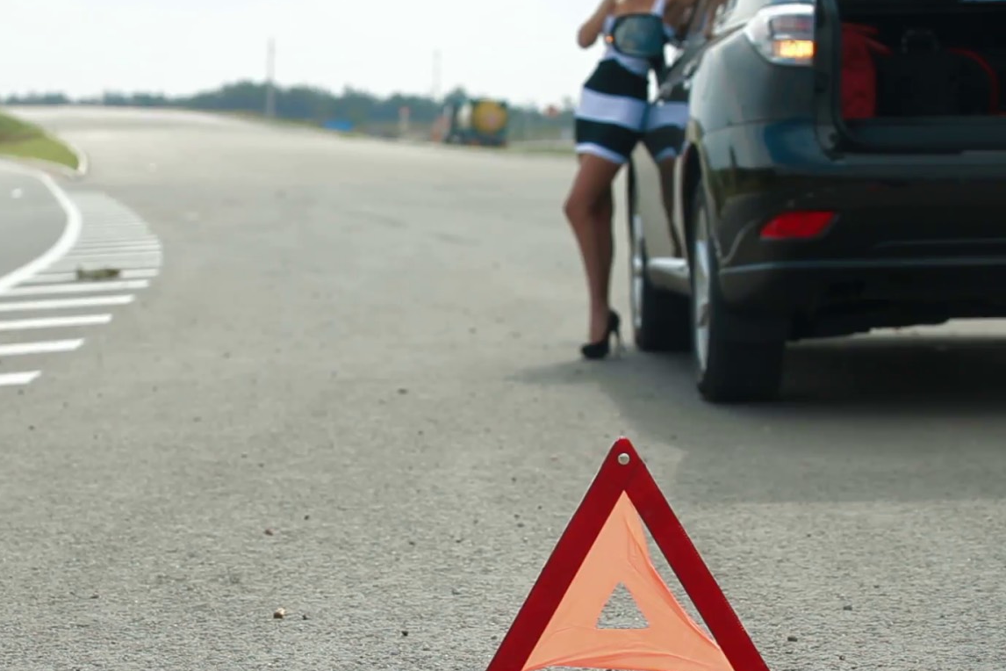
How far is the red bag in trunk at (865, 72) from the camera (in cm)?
700.8
